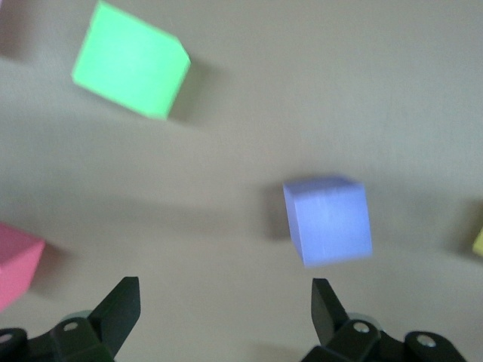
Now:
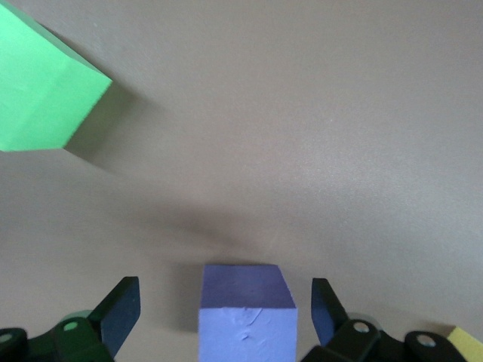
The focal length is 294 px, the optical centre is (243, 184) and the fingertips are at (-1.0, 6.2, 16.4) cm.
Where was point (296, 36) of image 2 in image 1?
out of view
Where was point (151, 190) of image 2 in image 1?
[233, 136]
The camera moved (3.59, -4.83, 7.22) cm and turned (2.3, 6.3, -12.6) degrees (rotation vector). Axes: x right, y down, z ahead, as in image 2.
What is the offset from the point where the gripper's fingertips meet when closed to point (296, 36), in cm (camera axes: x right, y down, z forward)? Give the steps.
Same point in image 1: out of view, so can't triangulate
Depth by eye ~ 20.7 cm
Right of the camera = (x - centre x) * depth / focal length = (296 - 243) * 20.7 / 294 = 3.7 cm
Down from the camera = (y - centre y) * depth / focal length = (36 - 184) * 20.7 / 294 = -10.4 cm
Offset = (right, down, depth) - fingertips = (3.7, -10.4, 20.7) - (-1.0, 6.2, 16.4) = (4.7, -16.6, 4.3) cm
Would the fingertips close on that exact spot? no
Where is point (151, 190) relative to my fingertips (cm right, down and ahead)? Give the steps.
Same point in image 1: (233, 136)
Lens distortion: small
With the camera's turn undone = (233, 136) rotated by (-2.3, -6.3, 12.6) degrees = (210, 143)
Parallax in x = 210 - 151 = 59 px
Pixels from centre = 210 - 243 = -33 px
Depth = (focal length * move right - pixels from centre * move ahead) / parallax = (294 * 3.59 - (-33) * 7.22) / 59 = (1055.46 - (-238.26)) / 59 = 1293.72 / 59 = 21.9 cm
Right of the camera = (x - centre x) * depth / focal length = (151 - 243) * 21.9 / 294 = -6.9 cm
Down from the camera = (y - centre y) * depth / focal length = (190 - 184) * 21.9 / 294 = 0.4 cm
Offset = (right, down, depth) - fingertips = (-6.9, 0.4, 21.9) - (-1.0, 6.2, 16.4) = (-5.9, -5.8, 5.5) cm
Would the fingertips close on that exact spot? no
